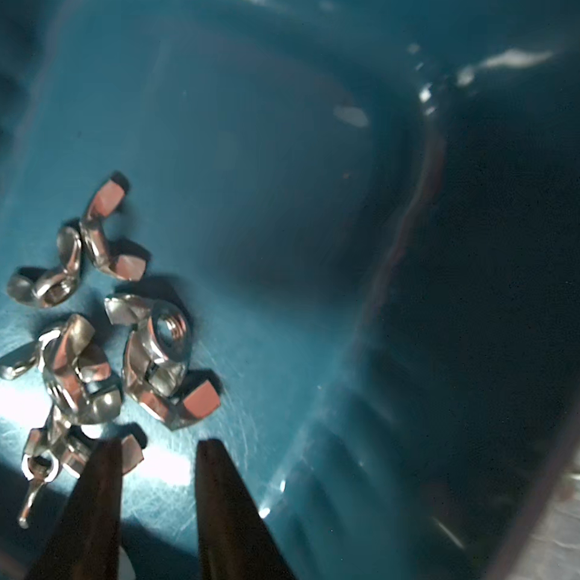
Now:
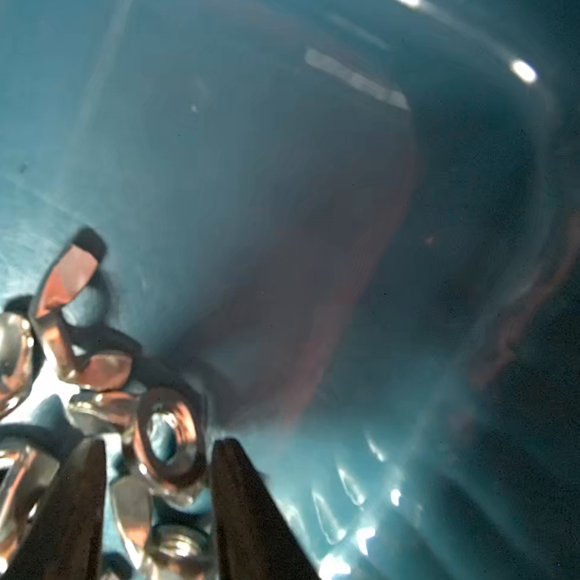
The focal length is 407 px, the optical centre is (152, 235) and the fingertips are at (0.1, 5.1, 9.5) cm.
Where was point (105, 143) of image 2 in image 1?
[131, 118]
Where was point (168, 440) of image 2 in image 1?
[169, 334]
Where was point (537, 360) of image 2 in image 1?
[398, 298]
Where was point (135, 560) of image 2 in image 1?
[148, 418]
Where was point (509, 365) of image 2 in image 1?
[384, 305]
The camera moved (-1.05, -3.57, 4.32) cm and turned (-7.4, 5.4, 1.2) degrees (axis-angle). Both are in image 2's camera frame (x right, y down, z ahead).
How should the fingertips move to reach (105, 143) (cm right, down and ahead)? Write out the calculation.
In image 1: (131, 118)
Lens distortion: small, but non-square pixels can throw off triangulation
Depth by eye: about 8.7 cm
Right of the camera: about -1.0 cm
Down from the camera: about -1.8 cm
From the fingertips = (right, down, depth) - fingertips = (-1.0, -1.8, 8.7) - (0.1, 5.1, 9.5) = (-1.1, -6.9, -0.8) cm
Between the fingers? no
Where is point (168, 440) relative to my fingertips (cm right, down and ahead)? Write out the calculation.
In image 1: (169, 334)
Lens distortion: small
With the camera's turn undone = (169, 334) rotated by (7.4, -5.4, -1.2) degrees = (132, 280)
Disparity in y = 280 - 440 = -160 px
Pixels from centre = 280 - 235 = 45 px
Depth = (focal length * move down - pixels from centre * move ahead) / disparity = (407 * (-3.57) - 45 * 4.32) / (-160) = (-1452.99 - 194.4) / (-160) = -1647.39 / (-160) = 10.3 cm
Right of the camera: about 0.4 cm
Down from the camera: about 4.8 cm
From the fingertips = (right, down, depth) - fingertips = (0.4, 4.8, 10.3) - (0.1, 5.1, 9.5) = (0.3, -0.3, 0.8) cm
Between the fingers? maybe
